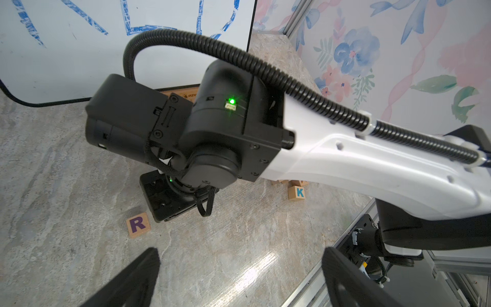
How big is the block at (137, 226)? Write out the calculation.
Actual span ≈ 3.0 cm
Edge pixels: (134, 216), (141, 234)
Span in the image = √((141 - 134)² + (234 - 216)²) = 19 px
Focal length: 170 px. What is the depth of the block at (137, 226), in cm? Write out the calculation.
Distance = focal length · actual span / span in the image = 170 · 3.0 / 19 = 26.8 cm
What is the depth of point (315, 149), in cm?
11.2
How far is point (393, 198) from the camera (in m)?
0.15
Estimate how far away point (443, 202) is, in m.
0.14
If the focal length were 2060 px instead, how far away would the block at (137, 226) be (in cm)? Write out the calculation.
Distance = focal length · actual span / span in the image = 2060 · 3.0 / 19 = 325.3 cm
